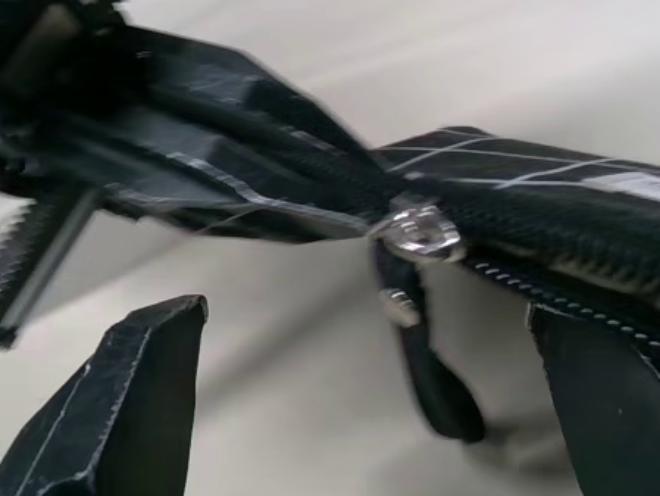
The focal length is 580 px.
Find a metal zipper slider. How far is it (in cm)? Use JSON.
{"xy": [424, 233], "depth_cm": 8.9}
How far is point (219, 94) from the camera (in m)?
0.102
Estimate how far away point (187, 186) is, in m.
0.098
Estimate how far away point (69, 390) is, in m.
0.067
